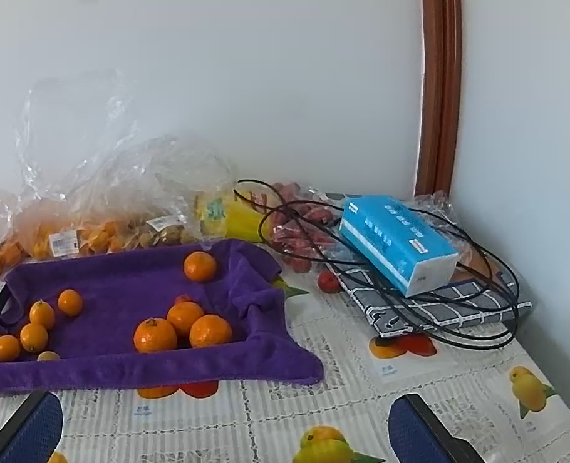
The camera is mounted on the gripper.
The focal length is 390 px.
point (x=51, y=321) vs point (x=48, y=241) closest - Point (x=51, y=321).
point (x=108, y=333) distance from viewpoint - 0.391 meters.
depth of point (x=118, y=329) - 0.399 meters.
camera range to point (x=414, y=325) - 0.398 meters.
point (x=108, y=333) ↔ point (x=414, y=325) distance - 0.344 meters.
